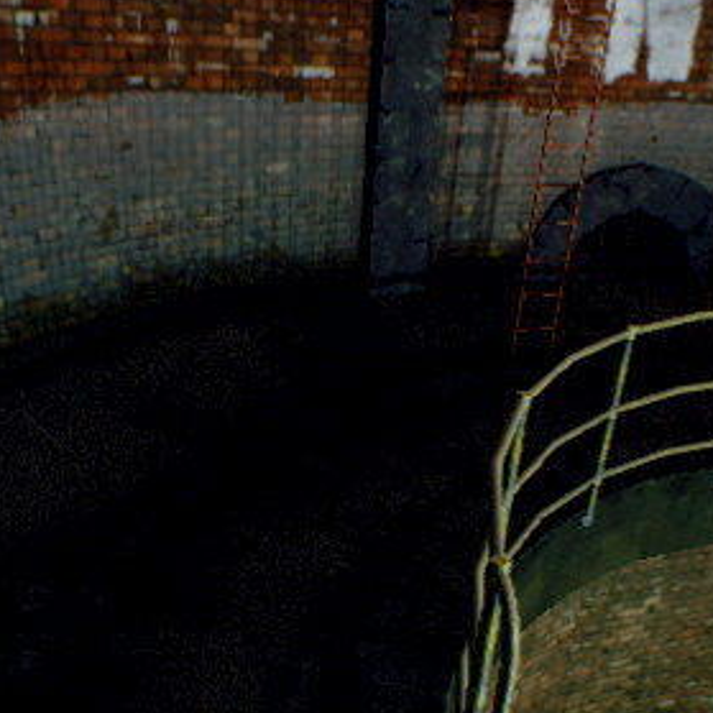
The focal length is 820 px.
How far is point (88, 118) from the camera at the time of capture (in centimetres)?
572

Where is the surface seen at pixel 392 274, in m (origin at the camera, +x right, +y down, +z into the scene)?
(0.32, -0.72, 8.06)

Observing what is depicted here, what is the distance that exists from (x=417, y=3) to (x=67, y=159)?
3365mm

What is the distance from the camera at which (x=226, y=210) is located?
6913 millimetres

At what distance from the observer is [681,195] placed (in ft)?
29.1

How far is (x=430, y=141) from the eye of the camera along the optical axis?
308 inches

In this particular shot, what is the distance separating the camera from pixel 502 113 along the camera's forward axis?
831 cm

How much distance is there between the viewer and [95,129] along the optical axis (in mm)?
5786

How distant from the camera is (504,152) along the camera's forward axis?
27.7 ft

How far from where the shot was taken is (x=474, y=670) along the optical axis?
2.60 meters

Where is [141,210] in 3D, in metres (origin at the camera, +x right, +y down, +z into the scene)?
(-1.62, -1.04, 6.27)

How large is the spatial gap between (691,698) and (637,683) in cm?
79

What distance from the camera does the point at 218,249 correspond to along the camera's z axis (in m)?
6.95

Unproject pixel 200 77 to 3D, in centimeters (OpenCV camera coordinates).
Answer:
(-119, -202, 643)
